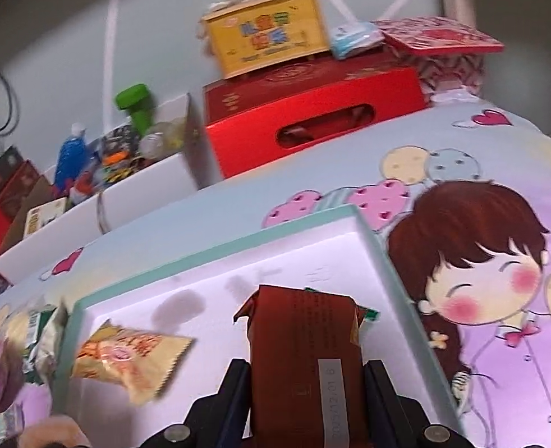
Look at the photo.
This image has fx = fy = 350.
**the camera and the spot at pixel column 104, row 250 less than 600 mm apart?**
Yes

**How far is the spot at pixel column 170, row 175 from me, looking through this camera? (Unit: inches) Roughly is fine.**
18 in

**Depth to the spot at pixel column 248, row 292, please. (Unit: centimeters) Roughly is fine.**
28 cm

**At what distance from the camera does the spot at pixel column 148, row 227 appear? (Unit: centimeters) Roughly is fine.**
41 cm

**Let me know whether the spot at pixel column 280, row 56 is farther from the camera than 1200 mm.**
No

